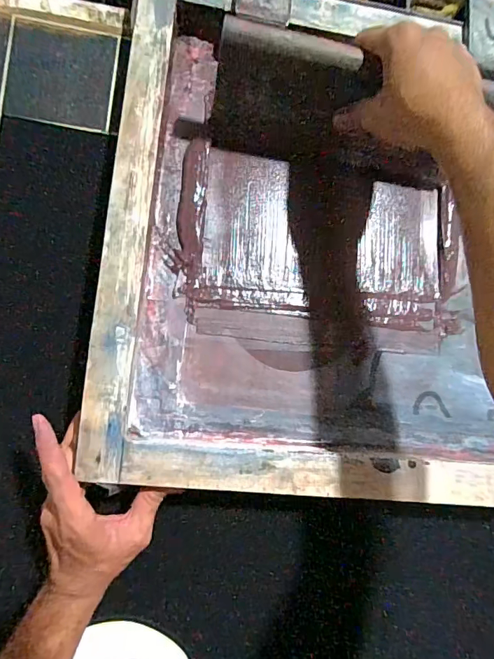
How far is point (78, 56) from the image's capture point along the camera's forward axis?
428 millimetres

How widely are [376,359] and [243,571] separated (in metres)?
0.285

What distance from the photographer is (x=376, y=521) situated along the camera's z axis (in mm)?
519

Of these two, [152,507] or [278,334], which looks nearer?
[152,507]

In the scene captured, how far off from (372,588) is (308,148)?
0.493 meters

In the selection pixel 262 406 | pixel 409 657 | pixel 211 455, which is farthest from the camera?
pixel 409 657

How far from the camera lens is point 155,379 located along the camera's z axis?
397mm

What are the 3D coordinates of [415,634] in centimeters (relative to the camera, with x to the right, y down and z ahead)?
(18.8, 33.9, 48.3)

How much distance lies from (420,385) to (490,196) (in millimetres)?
223

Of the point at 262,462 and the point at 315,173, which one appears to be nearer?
the point at 262,462

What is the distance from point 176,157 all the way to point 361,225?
197mm

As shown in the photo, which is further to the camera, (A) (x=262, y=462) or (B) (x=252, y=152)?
(B) (x=252, y=152)

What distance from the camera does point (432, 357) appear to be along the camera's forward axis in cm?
44.1

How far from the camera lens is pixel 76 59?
0.428 metres

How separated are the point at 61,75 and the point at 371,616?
663 mm

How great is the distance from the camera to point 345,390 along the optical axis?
42.4 centimetres

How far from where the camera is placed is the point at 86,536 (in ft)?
1.120

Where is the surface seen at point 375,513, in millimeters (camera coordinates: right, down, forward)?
(154, 221, 521)

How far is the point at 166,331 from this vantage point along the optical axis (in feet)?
1.321

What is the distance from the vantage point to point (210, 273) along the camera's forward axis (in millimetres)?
415

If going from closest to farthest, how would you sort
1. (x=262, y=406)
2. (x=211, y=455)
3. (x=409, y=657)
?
1. (x=211, y=455)
2. (x=262, y=406)
3. (x=409, y=657)

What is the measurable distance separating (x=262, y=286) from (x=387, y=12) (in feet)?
0.965

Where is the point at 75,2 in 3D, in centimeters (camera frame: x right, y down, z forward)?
(-17.4, -33.1, 43.9)
